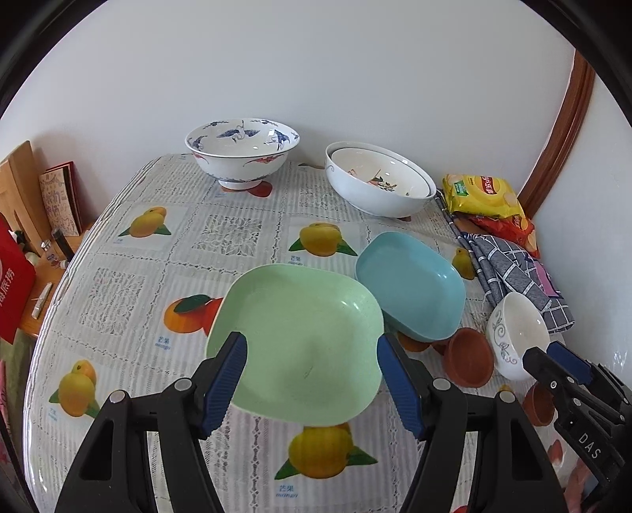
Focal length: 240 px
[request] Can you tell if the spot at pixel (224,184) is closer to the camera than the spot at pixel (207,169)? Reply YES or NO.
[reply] NO.
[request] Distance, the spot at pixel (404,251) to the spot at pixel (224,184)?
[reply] 11.6 inches.
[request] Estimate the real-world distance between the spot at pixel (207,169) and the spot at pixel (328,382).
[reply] 12.3 inches.
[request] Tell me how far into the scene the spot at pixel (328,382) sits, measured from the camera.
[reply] 7.7 inches.
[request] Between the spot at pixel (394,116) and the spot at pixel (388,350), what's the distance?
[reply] 18.7 inches.
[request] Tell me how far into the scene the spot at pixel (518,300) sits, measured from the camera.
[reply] 9.7 inches.
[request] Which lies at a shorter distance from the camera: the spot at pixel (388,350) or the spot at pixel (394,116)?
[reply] The spot at pixel (388,350).
